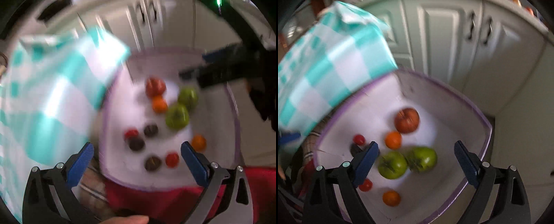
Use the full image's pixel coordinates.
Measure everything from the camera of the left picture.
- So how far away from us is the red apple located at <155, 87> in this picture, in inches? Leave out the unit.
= 9.9
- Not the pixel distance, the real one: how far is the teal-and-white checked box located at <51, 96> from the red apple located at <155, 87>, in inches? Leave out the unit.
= 8.6
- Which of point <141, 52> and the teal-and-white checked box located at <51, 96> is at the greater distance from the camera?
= point <141, 52>
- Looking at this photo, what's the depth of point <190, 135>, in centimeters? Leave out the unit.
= 23.5
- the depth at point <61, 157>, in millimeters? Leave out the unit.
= 103
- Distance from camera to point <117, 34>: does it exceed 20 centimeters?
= Yes.
